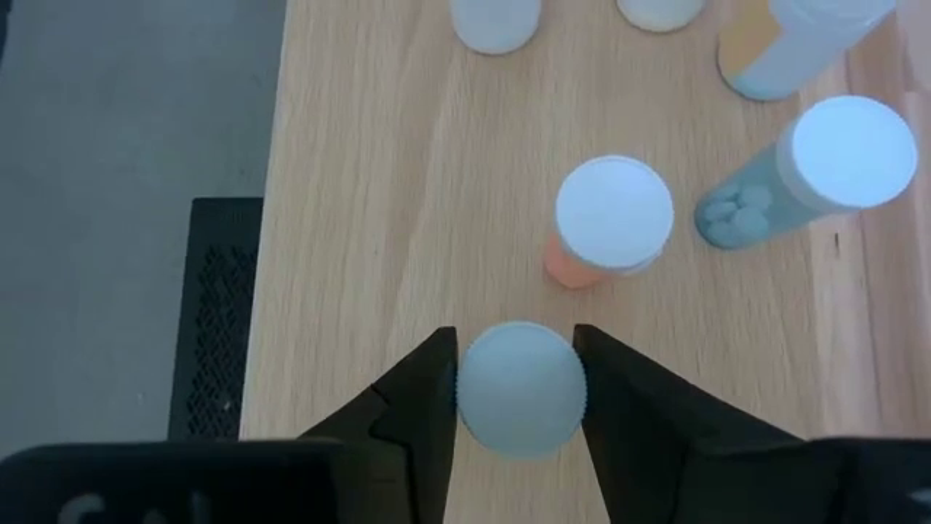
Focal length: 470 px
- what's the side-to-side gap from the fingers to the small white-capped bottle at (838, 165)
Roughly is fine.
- 0.07 meters to the right.
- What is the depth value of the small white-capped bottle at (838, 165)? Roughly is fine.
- 0.10 meters.
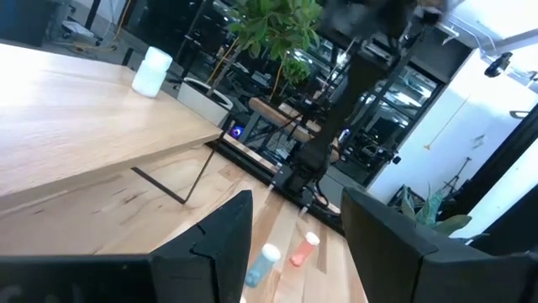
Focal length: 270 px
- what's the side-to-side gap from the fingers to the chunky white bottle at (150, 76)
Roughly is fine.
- 0.17 meters to the left.
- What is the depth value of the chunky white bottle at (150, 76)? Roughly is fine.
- 0.36 meters.
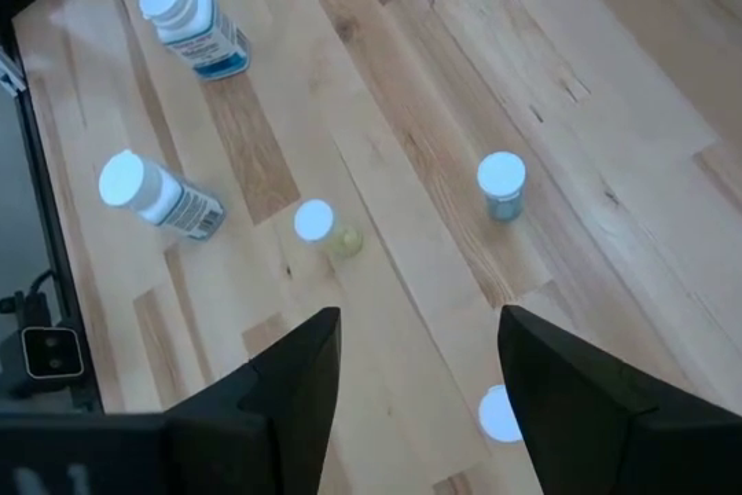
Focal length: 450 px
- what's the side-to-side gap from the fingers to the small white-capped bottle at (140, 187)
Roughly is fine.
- 0.17 meters to the left.
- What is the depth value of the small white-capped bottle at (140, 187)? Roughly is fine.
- 0.30 meters.
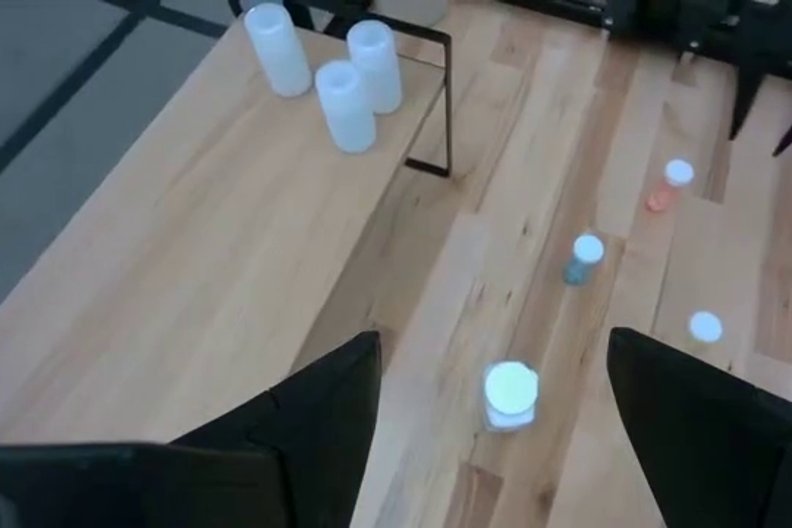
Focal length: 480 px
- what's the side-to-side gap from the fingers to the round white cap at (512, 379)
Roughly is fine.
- 0.04 meters to the right.
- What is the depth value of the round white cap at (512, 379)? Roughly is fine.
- 0.35 meters.
